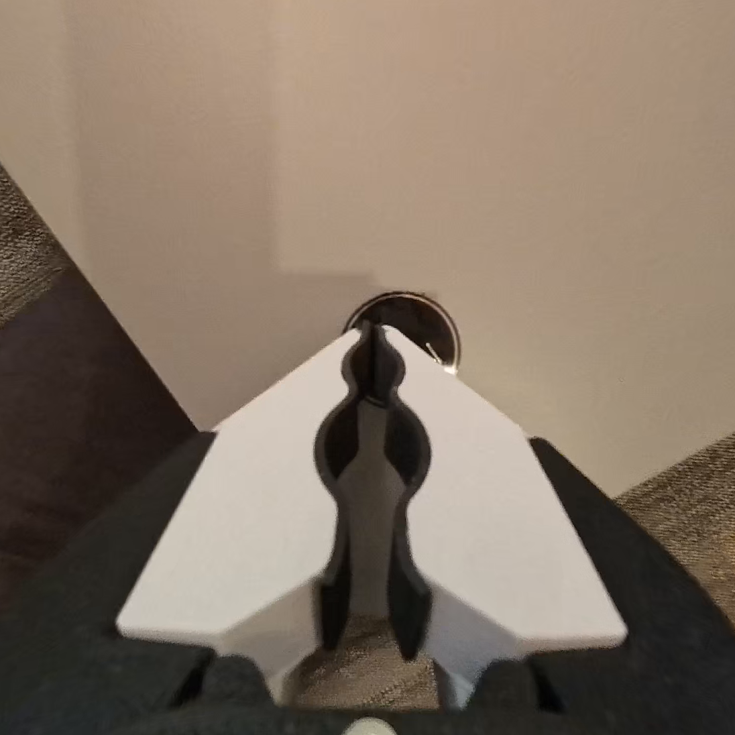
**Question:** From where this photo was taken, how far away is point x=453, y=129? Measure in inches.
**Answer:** 6.0

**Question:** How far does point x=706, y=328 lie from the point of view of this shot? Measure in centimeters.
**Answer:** 17.1

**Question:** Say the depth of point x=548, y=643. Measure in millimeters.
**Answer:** 62

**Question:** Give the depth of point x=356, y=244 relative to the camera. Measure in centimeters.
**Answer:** 16.0

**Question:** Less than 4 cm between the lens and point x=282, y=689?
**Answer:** nope

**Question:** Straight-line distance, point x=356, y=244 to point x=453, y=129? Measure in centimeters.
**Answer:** 4.1

